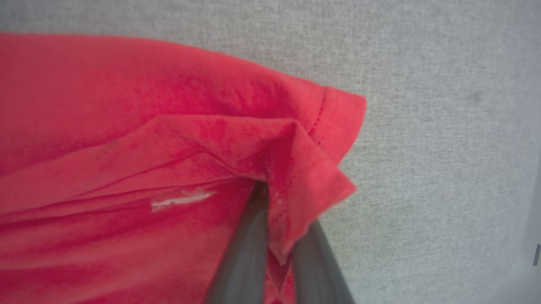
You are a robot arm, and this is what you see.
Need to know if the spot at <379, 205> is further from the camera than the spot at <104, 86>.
yep
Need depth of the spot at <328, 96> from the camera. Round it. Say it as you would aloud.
nine centimetres
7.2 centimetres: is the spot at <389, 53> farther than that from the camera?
yep
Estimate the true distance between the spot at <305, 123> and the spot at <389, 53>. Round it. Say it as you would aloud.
six centimetres
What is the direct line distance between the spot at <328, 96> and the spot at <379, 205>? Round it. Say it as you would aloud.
seven centimetres
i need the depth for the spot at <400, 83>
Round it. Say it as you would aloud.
eleven centimetres
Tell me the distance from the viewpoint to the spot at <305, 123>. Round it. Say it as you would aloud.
nine centimetres
